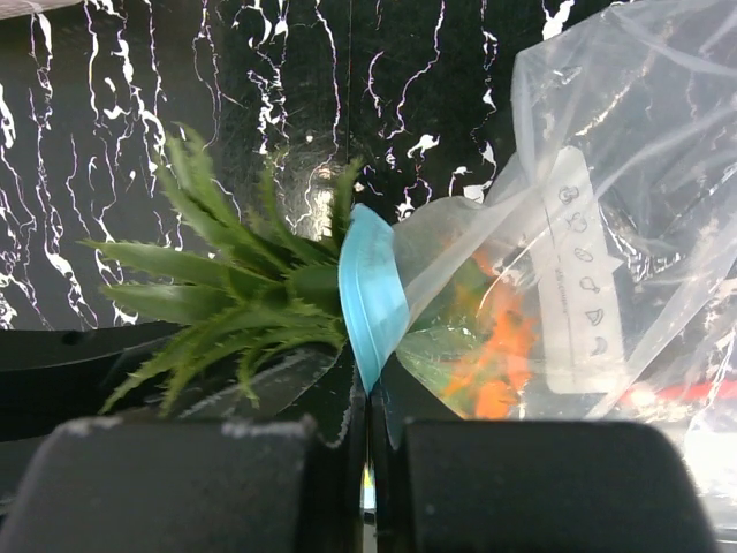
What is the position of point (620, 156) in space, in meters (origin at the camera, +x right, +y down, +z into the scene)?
(0.154, -0.078, 0.278)

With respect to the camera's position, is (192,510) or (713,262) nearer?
(192,510)

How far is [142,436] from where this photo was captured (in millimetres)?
34

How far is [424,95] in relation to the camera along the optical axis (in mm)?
292

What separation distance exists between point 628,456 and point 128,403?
0.17 meters

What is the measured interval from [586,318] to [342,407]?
0.27 meters

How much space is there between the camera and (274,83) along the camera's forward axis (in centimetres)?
31.2

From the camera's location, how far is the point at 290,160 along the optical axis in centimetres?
32.6

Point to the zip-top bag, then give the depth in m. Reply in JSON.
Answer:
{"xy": [610, 173], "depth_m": 0.282}

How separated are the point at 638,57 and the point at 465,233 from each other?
142 millimetres

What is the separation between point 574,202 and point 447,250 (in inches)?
3.43

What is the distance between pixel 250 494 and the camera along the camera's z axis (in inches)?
1.22

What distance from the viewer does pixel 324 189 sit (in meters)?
0.33

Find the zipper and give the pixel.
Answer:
(371, 288)

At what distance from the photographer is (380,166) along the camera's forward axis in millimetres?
312

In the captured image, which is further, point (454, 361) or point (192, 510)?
point (454, 361)

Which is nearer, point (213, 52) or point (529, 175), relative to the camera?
point (529, 175)

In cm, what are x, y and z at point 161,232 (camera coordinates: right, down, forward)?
(-17.4, -4.0, 36.9)

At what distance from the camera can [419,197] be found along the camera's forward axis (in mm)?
311
